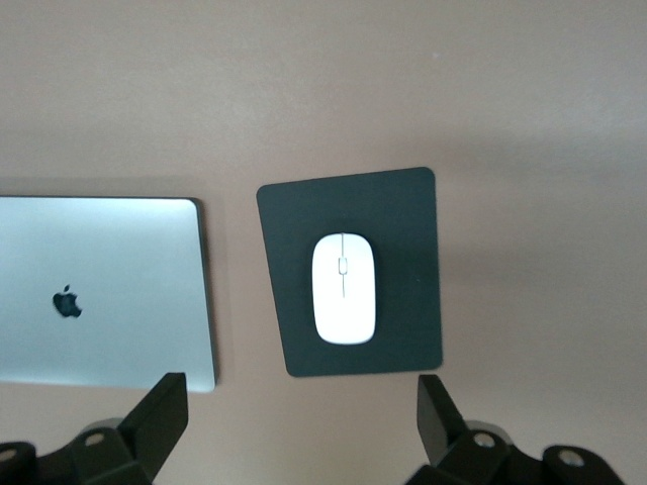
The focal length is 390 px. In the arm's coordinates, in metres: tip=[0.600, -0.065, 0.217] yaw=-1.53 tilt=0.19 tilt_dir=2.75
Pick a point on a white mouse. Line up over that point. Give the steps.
White mouse: at (346, 288)
Going straight down, the gripper lands at: (332, 257)
Gap right in the picture ≈ 0.013 m
Gap up in the picture ≈ -0.030 m
Picture right, in the arm's axes = (cos(yaw), sin(yaw)) = (cos(-1.53), sin(-1.53)) = (0.041, -0.999)
Picture up, in the arm's axes = (-sin(yaw), cos(yaw)) = (0.999, 0.041)
Move = gap right × picture right + gap up × picture up = 0.013 × (0.041, -0.999) + (-0.030) × (0.999, 0.041) = (-0.029, -0.014) m
New position = tip + move = (0.600, -0.065) + (-0.029, -0.014) = (0.571, -0.079) m
Distance to move = √((-0.029)² + (-0.014)²) = 0.032 m
Lined up already (within 0.02 m)? 0.032 ≥ 0.02, so no
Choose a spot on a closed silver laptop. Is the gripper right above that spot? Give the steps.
Closed silver laptop: at (101, 293)
Going straight down, the gripper lands at: (332, 257)
Gap right in the picture ≈ -0.238 m
Gap up in the picture ≈ -0.043 m
Picture right, in the arm's axes = (cos(yaw), sin(yaw)) = (cos(-1.53), sin(-1.53)) = (0.041, -0.999)
Picture up, in the arm's axes = (-sin(yaw), cos(yaw)) = (0.999, 0.041)
Move = gap right × picture right + gap up × picture up = -0.238 × (0.041, -0.999) + (-0.043) × (0.999, 0.041) = (-0.053, 0.236) m
New position = tip + move = (0.600, -0.065) + (-0.053, 0.236) = (0.547, 0.171) m
Distance to move = √((-0.053)² + 0.236²) = 0.242 m
Lined up (within 0.02 m)? 0.242 ≥ 0.02, so no
